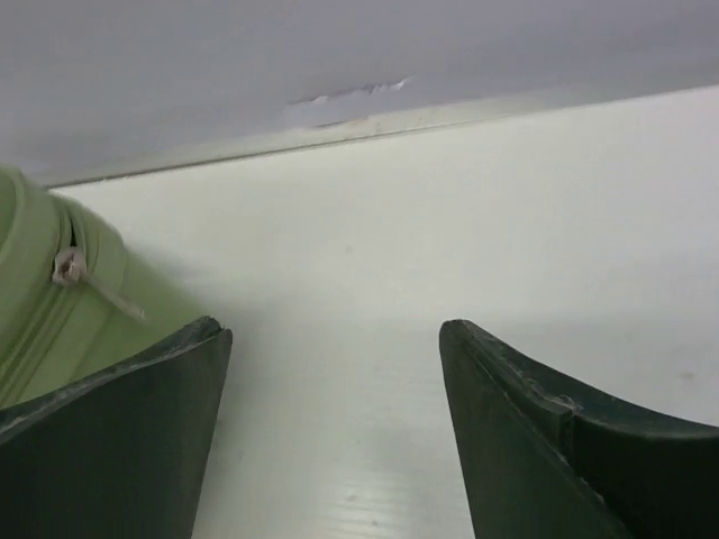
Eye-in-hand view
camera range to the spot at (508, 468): 0.096 m
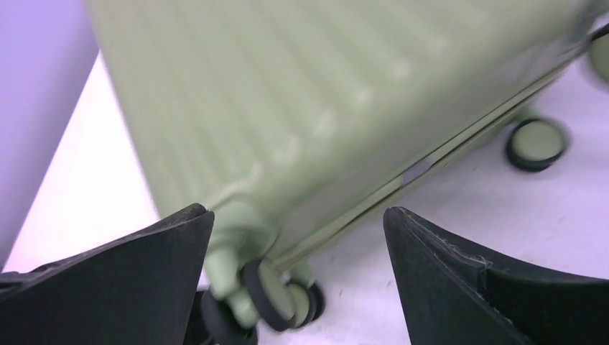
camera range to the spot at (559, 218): 0.358 m
